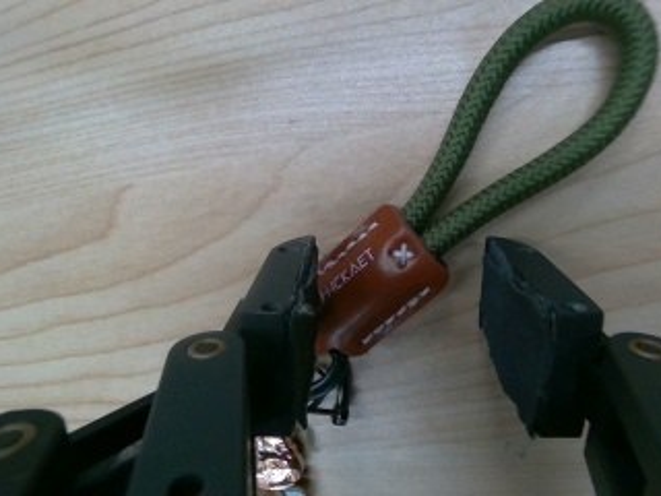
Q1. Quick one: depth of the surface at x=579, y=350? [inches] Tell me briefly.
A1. The surface at x=579, y=350 appears at a camera distance of 2.6 in.

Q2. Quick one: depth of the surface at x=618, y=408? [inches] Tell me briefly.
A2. The surface at x=618, y=408 appears at a camera distance of 2.3 in.

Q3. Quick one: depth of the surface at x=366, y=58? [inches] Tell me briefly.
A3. The surface at x=366, y=58 appears at a camera distance of 4.3 in.

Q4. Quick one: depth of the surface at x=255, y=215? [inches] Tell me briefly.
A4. The surface at x=255, y=215 appears at a camera distance of 4.9 in.

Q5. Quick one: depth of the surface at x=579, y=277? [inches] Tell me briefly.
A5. The surface at x=579, y=277 appears at a camera distance of 4.1 in.

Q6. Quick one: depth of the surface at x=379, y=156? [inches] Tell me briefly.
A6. The surface at x=379, y=156 appears at a camera distance of 4.4 in.

